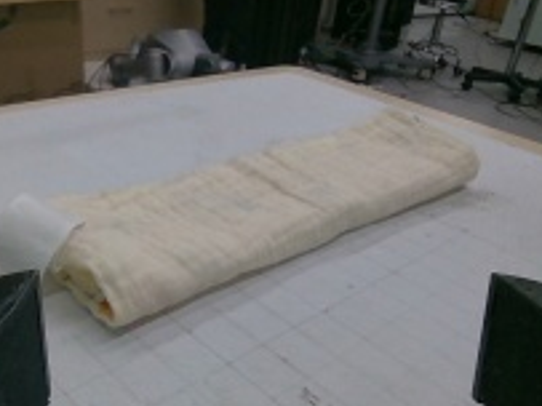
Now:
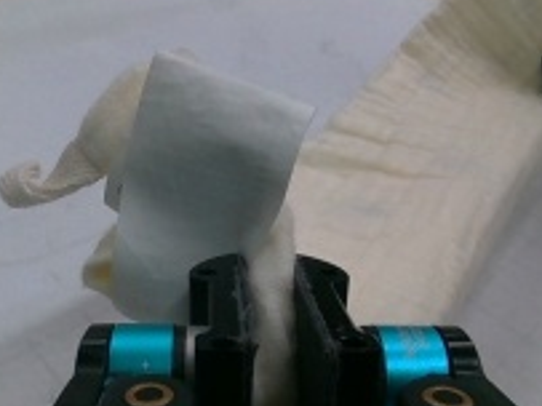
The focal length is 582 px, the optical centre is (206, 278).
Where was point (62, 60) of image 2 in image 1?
[41, 161]
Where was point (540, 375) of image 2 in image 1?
[421, 397]
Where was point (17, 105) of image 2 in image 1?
out of view
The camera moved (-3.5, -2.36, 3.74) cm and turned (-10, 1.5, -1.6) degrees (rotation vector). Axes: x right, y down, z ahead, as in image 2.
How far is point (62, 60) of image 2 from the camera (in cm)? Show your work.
Same point in image 1: (41, 161)
Lens distortion: small
Without the rotation = (41, 161) rotated by (10, -1.5, 1.6) degrees = (20, 44)
Disparity in x = 20 − 62 = -42 px
Pixels from centre = 20 − 206 = -186 px
Depth = (focal length × move right − pixels from centre × move ahead) ÷ disparity = (582 × (-3.5) − (-186) × 3.74) ÷ (-42) = (-2037 − (-695.64)) ÷ (-42) = -1341.36 ÷ (-42) = 31.9 cm
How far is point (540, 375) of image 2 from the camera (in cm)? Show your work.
Same point in image 1: (421, 397)
Lens distortion: small
Without the rotation = (421, 397) rotated by (10, -1.5, 1.6) degrees = (398, 299)
Disparity in x = 398 − 540 = -142 px
Pixels from centre = 398 − 206 = 192 px
Depth = (focal length × move right − pixels from centre × move ahead) ÷ disparity = (582 × (-3.5) − 192 × 3.74) ÷ (-142) = (-2037 − 718.08) ÷ (-142) = -2755.08 ÷ (-142) = 19.4 cm
